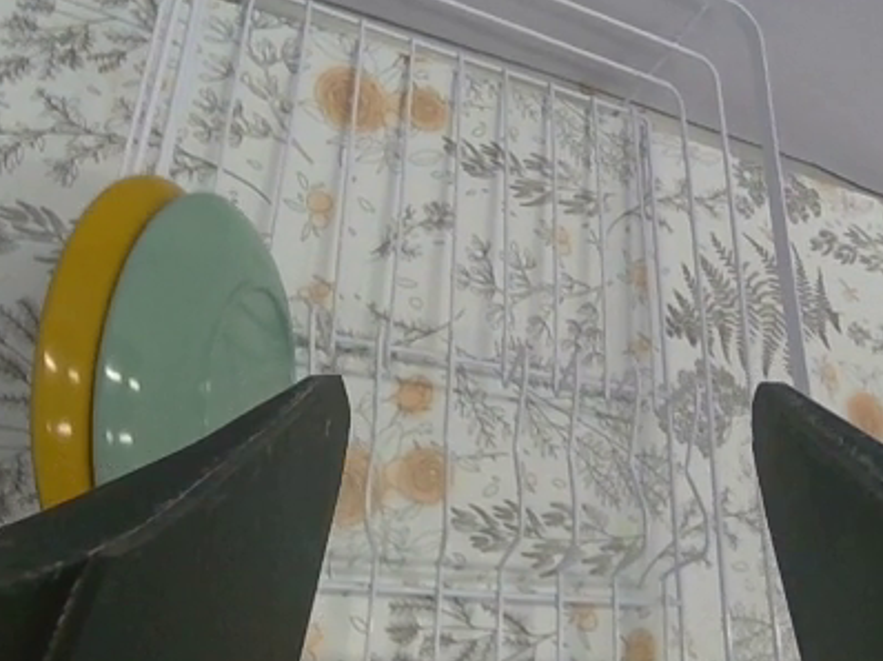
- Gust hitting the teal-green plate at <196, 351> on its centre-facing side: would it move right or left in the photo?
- left
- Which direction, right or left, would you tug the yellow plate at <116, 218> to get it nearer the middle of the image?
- right
